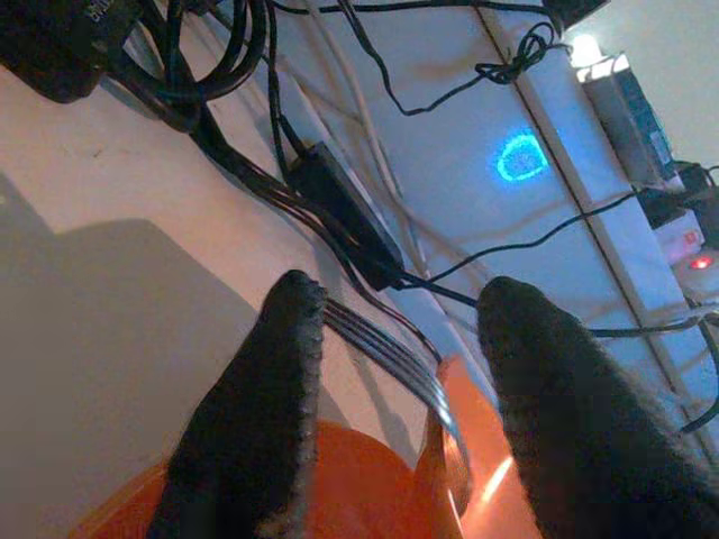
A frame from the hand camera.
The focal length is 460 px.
### From the camera's point of view, is point (669,425) or point (690,261) farther away?
point (690,261)

### For this image, is the camera closer to point (149,282) or not, when compared with point (43,221)?
no

### Does the camera see point (379,403) from a shorter distance than point (193,215)?
no

